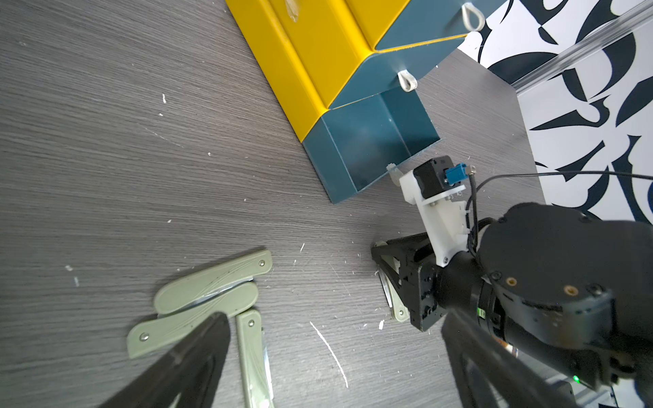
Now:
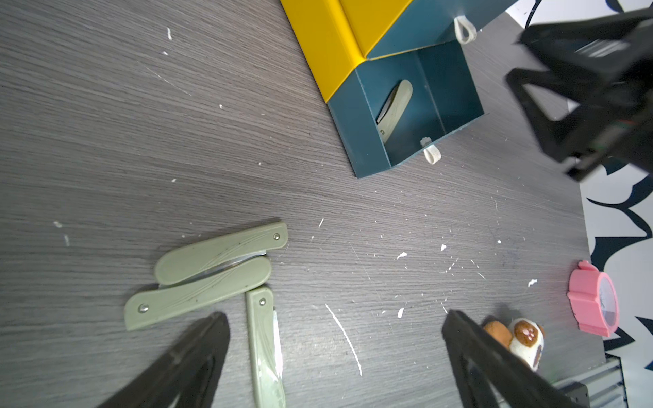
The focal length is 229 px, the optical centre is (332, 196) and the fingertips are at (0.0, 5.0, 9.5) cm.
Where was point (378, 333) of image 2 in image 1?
[361, 346]
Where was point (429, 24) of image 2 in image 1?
[378, 78]
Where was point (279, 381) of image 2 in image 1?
[269, 397]
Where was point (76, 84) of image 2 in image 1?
[85, 147]
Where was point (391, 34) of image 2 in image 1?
[347, 89]
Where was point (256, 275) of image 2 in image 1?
[245, 299]
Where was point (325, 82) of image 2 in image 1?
[298, 126]
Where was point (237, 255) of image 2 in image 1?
[227, 282]
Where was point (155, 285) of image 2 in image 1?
[154, 315]
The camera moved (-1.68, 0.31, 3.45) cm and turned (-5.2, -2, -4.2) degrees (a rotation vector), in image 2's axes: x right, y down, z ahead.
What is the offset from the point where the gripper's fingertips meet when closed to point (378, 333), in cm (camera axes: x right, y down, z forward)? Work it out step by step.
In image 1: (361, 346)
Lens distortion: small
Without the rotation = (361, 346) rotated by (5.2, 2, 4.2) degrees = (358, 320)
Disparity in x = 358 - 378 = -20 px
Pixels from centre = 358 - 332 = 26 px
Depth = (focal length * move right - pixels from centre * move ahead) / disparity = (229 * (-1.68) - 26 * 3.45) / (-20) = (-384.72 - 89.7) / (-20) = -474.42 / (-20) = 23.7 cm
Right of the camera ~ 4.8 cm
Down from the camera ~ 13.3 cm
Offset = (right, down, depth) - fingertips = (4.8, 13.3, 23.7) - (0.0, 5.0, 9.5) = (4.8, 8.3, 14.2) cm
If I closed now, would that point be between the fingertips? no
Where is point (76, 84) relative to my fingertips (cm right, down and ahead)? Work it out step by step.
In image 1: (85, 147)
Lens distortion: small, but non-square pixels can throw off triangulation
Depth ~ 16.3 cm
Right of the camera ~ -18.4 cm
Down from the camera ~ -7.5 cm
Offset = (right, down, depth) - fingertips = (-18.4, -7.5, 16.3) - (0.0, 5.0, 9.5) = (-18.4, -12.5, 6.8) cm
If I closed now, would that point be between the fingertips? no
